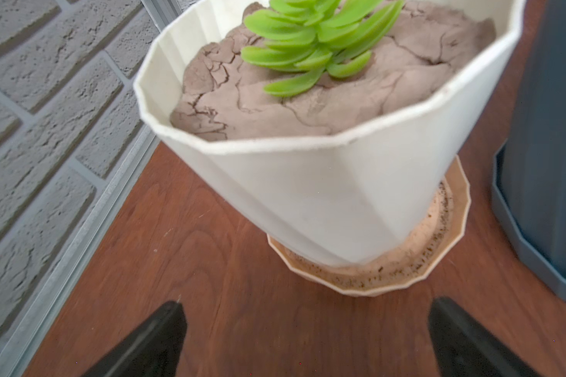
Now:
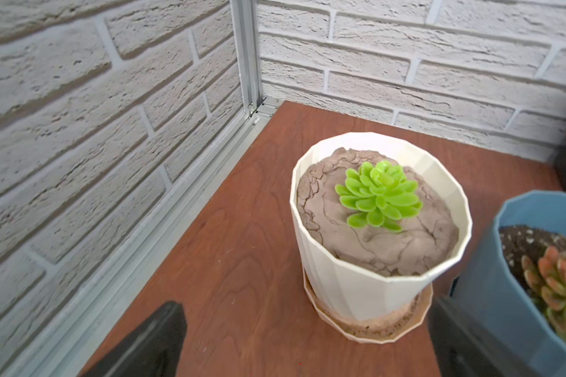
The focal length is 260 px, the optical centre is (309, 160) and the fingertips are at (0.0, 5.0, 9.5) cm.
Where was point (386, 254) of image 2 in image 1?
[351, 118]
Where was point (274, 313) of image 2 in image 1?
[239, 295]
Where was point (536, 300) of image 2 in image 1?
out of view
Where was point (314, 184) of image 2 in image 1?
[218, 71]
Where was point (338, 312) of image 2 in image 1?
[321, 261]
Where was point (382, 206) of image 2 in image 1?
[325, 36]
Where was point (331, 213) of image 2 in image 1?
[251, 101]
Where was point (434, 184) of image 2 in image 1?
out of view
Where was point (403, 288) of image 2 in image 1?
[392, 154]
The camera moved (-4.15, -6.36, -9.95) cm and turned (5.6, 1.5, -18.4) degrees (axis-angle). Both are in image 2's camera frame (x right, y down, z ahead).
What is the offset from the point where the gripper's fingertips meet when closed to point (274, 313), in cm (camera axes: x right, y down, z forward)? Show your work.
Match in image 1: (239, 295)
Lens distortion: small
Corrected for the turn = (239, 295) rotated by (-5.6, -1.5, 18.4) degrees = (182, 297)
Shift in x = 182 − 274 = -92 px
Pixels from centre = 182 − 309 = -127 px
Depth = (focal length × move right − pixels from centre × move ahead) / shift = (260 × (-4.15) − (-127) × (-9.95)) / (-92) = (-1079 − 1263.65) / (-92) = -2342.65 / (-92) = 25.5 cm
Right of the camera ≈ -3.3 cm
Down from the camera ≈ 14.1 cm
From the fingertips = (right, down, depth) − fingertips = (-3.3, 14.1, 25.5) − (0.0, 5.0, 9.5) = (-3.3, 9.1, 16.0) cm
Between the fingers? no
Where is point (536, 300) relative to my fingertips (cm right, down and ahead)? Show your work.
Match in image 1: out of view, so can't triangulate
Depth ≈ 17.9 cm
Right of the camera ≈ 15.7 cm
Down from the camera ≈ 9.1 cm
From the fingertips = (right, down, depth) − fingertips = (15.7, 9.1, 17.9) − (0.0, 5.0, 9.5) = (15.7, 4.1, 8.4) cm
Between the fingers? no
